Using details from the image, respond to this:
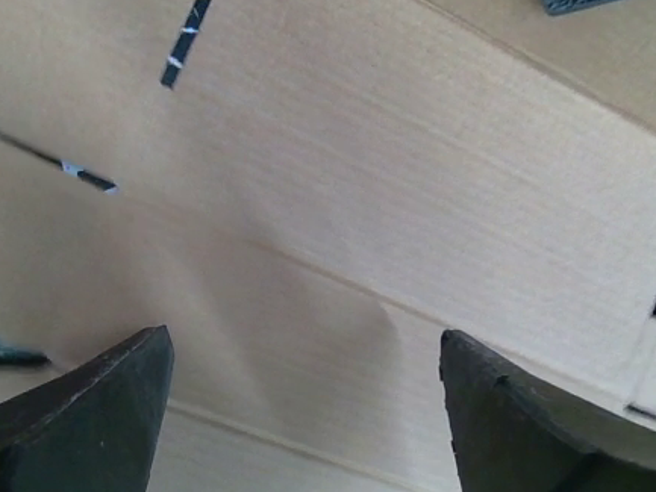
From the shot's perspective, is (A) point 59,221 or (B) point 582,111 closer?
(A) point 59,221

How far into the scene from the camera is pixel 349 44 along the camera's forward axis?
0.179 m

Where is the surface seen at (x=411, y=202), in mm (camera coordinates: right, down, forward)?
(26, -13, 184)

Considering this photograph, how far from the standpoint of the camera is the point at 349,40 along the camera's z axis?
0.588 ft

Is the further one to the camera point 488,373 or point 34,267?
point 34,267

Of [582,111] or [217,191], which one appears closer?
[217,191]

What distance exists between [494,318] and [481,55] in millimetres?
85

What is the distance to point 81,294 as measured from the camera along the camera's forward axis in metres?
0.154

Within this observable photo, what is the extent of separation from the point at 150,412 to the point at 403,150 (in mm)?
106

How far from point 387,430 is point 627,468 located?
119 mm

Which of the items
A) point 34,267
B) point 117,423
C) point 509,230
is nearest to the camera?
point 117,423

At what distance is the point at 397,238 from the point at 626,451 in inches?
4.42

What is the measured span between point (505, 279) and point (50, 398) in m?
0.144

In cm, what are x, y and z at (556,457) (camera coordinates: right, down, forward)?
(3.1, 2.9, 8.1)

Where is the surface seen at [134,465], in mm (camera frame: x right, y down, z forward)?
(-40, 45, 119)

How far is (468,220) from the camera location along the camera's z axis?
0.190 meters

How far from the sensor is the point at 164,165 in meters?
0.162

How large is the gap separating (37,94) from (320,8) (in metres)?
0.083

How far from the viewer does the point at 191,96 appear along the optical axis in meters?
0.165

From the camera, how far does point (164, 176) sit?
0.531 feet

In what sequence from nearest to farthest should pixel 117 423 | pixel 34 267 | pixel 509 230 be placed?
pixel 117 423
pixel 34 267
pixel 509 230

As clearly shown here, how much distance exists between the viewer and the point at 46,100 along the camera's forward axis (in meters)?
0.153

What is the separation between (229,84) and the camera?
0.168 metres
